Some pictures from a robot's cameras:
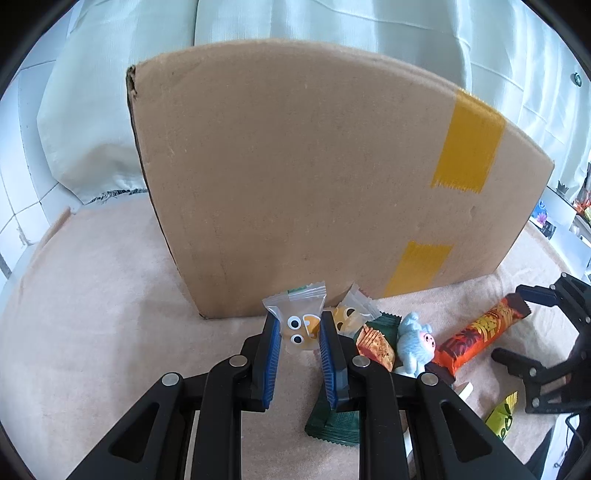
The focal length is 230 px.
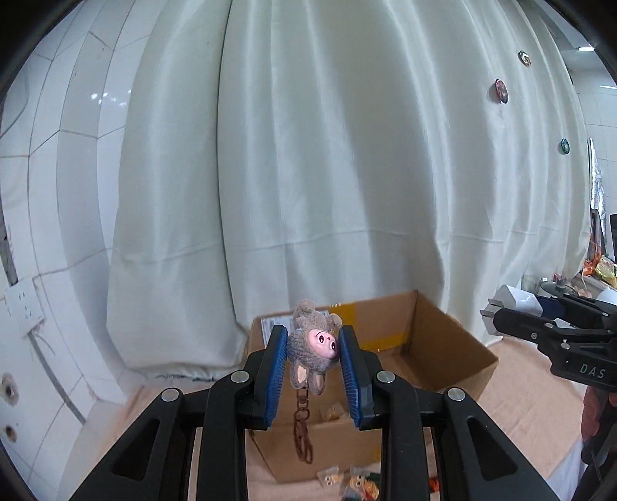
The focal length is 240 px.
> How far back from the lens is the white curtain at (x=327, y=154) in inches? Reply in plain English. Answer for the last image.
Around 14.3 in.
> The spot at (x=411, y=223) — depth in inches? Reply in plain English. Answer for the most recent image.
About 15.2 in.
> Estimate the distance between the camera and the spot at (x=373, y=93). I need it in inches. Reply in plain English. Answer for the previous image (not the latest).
3.0 in.
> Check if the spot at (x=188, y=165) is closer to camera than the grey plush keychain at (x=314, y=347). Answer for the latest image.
No.
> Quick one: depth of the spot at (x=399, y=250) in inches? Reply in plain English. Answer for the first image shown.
Around 6.1 in.
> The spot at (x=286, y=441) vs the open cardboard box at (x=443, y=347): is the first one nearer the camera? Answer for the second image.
Yes.
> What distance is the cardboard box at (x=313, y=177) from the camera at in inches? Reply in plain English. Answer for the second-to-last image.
The camera is 4.1 in from the cardboard box at (x=313, y=177).
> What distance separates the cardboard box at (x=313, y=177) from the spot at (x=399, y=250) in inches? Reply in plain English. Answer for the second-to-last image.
Close to 3.5 in.
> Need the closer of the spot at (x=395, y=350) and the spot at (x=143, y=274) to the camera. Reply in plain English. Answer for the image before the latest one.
Going with the spot at (x=395, y=350).
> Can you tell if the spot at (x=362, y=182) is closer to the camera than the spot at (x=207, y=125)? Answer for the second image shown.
No.
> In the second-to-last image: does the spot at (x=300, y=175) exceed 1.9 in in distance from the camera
Yes.
